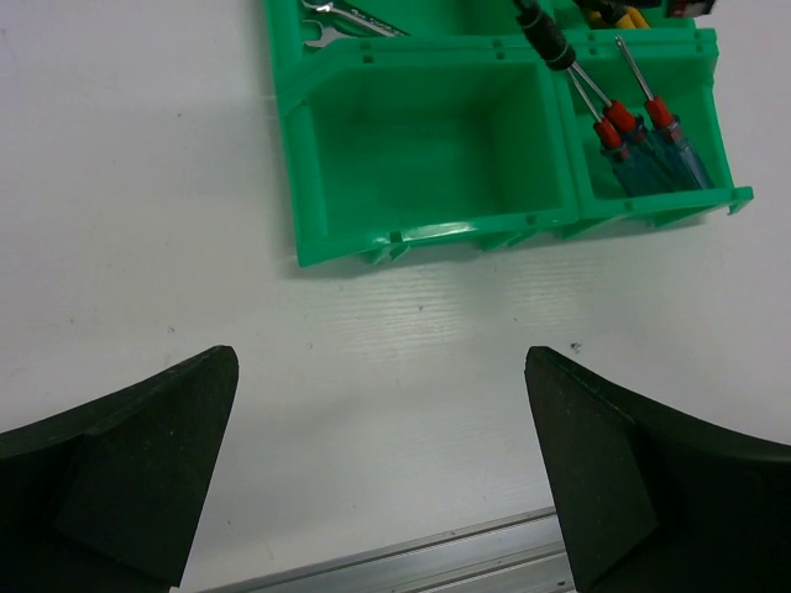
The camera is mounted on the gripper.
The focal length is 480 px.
With the gripper as reference, the metal rail at 470,556 sits to the right.
Relative to the gripper, the tray at 420,236 is on the right.
The forward offset of the tray at 420,236 from the gripper's fingertips along the gripper's pointing direction is 5.0 in.
